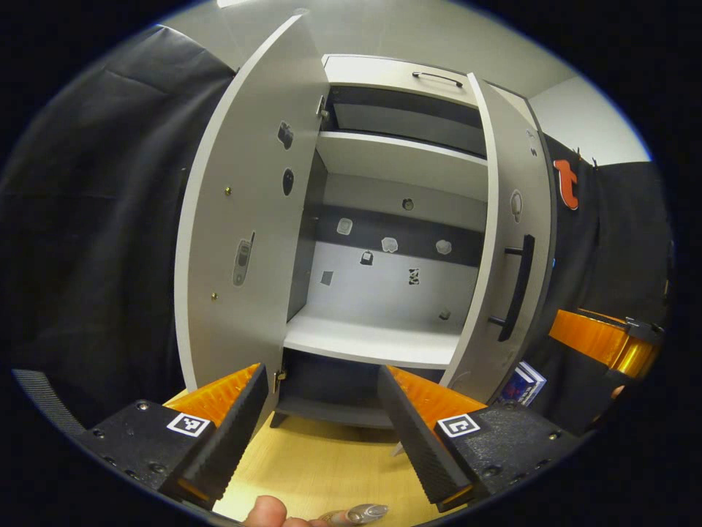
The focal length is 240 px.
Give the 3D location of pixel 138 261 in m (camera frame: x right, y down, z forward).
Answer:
(-0.540, -0.009, 0.415)

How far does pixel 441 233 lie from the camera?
0.620 meters

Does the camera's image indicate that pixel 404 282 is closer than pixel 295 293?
No

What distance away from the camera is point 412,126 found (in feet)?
1.726

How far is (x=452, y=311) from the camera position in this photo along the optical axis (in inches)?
24.56

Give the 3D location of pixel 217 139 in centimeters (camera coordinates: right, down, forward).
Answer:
(-9.3, -10.4, 12.7)

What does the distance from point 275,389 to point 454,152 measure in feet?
1.977

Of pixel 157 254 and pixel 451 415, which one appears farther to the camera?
pixel 157 254

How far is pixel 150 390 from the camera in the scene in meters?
0.440

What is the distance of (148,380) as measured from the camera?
439 millimetres

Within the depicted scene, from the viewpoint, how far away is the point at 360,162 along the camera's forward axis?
0.507 metres

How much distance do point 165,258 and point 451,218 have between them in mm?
833

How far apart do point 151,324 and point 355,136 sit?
763 mm

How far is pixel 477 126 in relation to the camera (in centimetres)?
41.9

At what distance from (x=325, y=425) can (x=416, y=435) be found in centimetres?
53.3

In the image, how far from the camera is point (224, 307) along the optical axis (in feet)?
0.611

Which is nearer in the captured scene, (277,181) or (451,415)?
(451,415)

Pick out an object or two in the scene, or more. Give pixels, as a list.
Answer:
- light wooden tabletop [327, 468]
- grey cabinet [400, 73]
